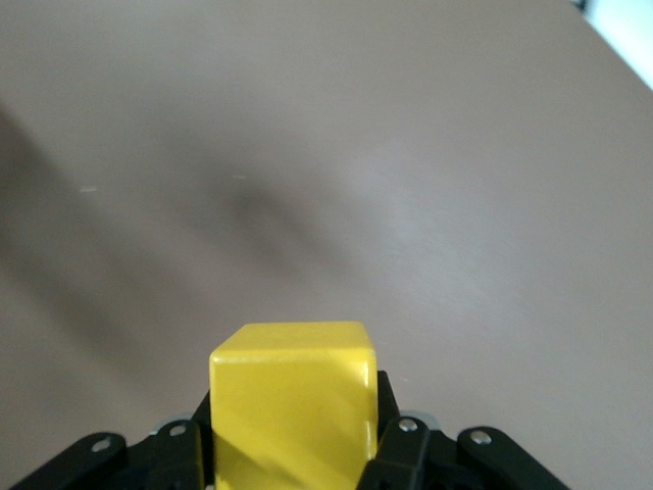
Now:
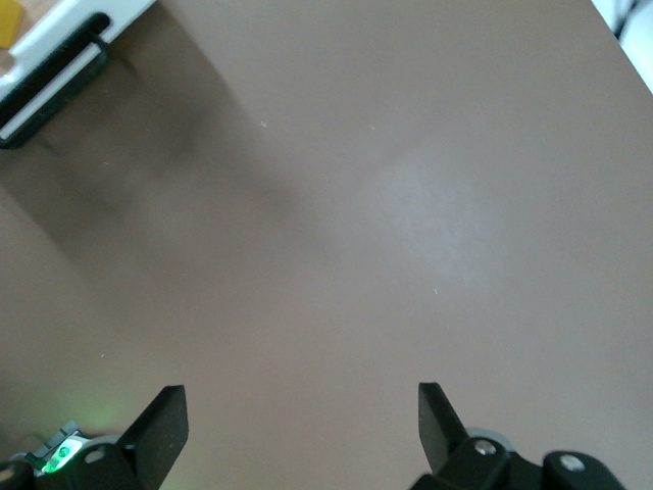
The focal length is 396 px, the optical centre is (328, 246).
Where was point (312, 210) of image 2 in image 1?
[174, 307]
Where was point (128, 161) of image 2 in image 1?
out of view
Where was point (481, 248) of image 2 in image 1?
[426, 341]
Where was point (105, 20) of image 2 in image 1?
out of view
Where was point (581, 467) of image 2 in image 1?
on the gripper
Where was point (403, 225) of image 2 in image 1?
[306, 317]
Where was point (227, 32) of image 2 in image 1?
[24, 69]
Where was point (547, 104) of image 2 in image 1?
[495, 120]
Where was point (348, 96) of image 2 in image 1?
[203, 140]
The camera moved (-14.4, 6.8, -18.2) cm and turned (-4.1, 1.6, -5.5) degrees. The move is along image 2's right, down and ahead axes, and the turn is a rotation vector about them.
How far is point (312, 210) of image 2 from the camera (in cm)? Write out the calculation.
Same point in image 1: (174, 307)
Lens distortion: small
Corrected for the turn = (174, 307) rotated by (4.1, -1.6, 5.5) degrees = (158, 263)
Disparity in x = 158 − 312 = -154 px
Pixels from centre = 158 − 328 = -170 px
Depth = (focal length × move right − pixels from centre × move ahead) / disparity = (396 × (-14.4) − (-170) × (-18.2)) / (-154) = (-5702.4 − 3094) / (-154) = -8796.4 / (-154) = 57.1 cm
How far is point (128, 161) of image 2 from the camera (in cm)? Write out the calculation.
Same point in image 1: out of view, so can't triangulate
Estimated depth ≈ 57.1 cm
